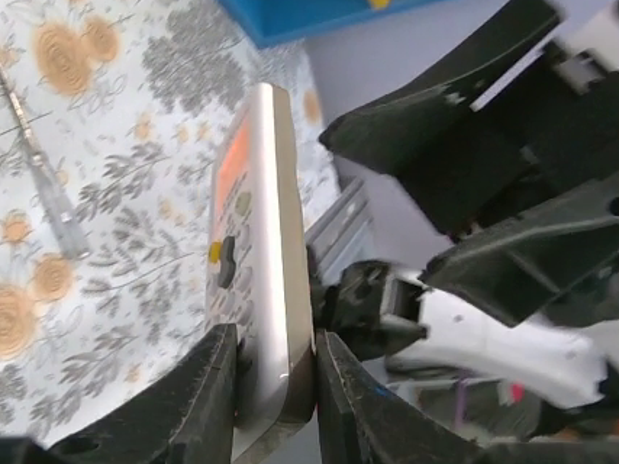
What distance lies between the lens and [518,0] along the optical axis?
0.250 metres

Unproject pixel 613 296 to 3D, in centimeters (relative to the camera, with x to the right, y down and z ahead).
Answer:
(19.8, 4.2, 37.5)

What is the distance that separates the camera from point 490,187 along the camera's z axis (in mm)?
260

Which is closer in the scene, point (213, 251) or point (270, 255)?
point (270, 255)

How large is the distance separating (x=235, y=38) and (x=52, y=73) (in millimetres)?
233

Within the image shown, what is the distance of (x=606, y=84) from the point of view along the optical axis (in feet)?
0.798

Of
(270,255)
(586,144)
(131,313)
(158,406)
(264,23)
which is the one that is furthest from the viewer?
(264,23)

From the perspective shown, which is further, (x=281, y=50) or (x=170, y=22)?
(x=281, y=50)

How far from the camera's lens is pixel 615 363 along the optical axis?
472 mm

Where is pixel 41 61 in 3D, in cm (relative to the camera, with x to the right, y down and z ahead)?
(-16.7, -10.6, 35.2)

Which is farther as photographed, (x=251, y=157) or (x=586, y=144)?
(x=586, y=144)

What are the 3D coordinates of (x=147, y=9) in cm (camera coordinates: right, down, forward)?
(-12.6, -17.2, 44.5)

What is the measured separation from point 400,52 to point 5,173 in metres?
0.510

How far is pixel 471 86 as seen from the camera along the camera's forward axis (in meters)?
0.247

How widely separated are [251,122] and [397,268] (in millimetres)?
345

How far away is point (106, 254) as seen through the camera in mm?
387

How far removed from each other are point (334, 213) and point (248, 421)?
59.9 cm

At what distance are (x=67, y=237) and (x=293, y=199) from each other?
0.238 metres

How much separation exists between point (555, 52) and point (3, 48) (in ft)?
0.971

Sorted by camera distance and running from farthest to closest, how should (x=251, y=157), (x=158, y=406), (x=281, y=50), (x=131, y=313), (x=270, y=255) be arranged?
(x=281, y=50) → (x=131, y=313) → (x=251, y=157) → (x=270, y=255) → (x=158, y=406)

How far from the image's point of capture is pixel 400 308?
0.506m

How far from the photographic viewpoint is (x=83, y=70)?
38.1cm

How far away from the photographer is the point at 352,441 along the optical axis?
0.251ft
